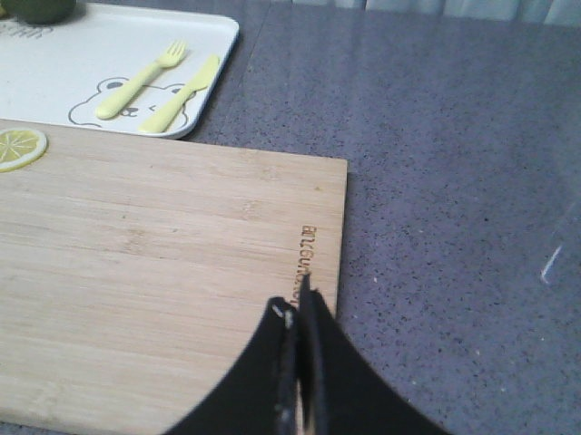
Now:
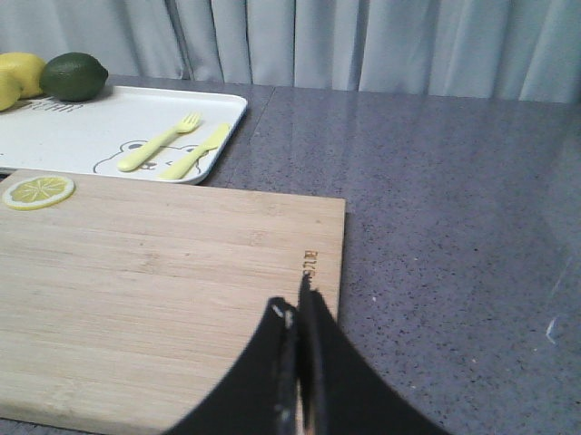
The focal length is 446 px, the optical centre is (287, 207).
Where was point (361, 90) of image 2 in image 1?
[369, 8]
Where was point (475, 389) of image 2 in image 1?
[477, 384]
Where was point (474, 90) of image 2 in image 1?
[495, 12]
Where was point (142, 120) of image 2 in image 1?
[122, 51]
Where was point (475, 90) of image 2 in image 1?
[496, 12]
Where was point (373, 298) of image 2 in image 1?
[374, 279]
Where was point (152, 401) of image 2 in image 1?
[140, 410]
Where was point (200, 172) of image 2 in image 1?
[187, 122]
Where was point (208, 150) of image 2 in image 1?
[196, 91]
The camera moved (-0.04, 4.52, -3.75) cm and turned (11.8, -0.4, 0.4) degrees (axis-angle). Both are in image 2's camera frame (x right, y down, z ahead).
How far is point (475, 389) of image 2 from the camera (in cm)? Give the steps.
Match in image 1: (477, 384)
Lens distortion: small
Without the rotation = (477, 384) rotated by (-11.8, 0.4, -0.4) degrees = (504, 501)
Parallax in y = 501 - 389 = 112 px
Pixels from centre = 501 - 207 = 294 px
Depth = (focal length × move down - pixels from centre × move ahead) / parallax = (446 × 4.52 - 294 × (-3.75)) / 112 = (2015.92 - (-1102.5)) / 112 = 3118.42 / 112 = 27.8 cm
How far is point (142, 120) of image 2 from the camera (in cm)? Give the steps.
Match in image 1: (122, 51)
Lens distortion: small
Without the rotation = (122, 51) rotated by (-11.8, 0.4, -0.4) degrees = (133, 150)
Parallax in y = 150 - 120 = 30 px
Pixels from centre = 150 - 207 = -57 px
Depth = (focal length × move down - pixels from centre × move ahead) / parallax = (446 × 4.52 - (-57) × (-3.75)) / 30 = (2015.92 - 213.75) / 30 = 1802.17 / 30 = 60.1 cm
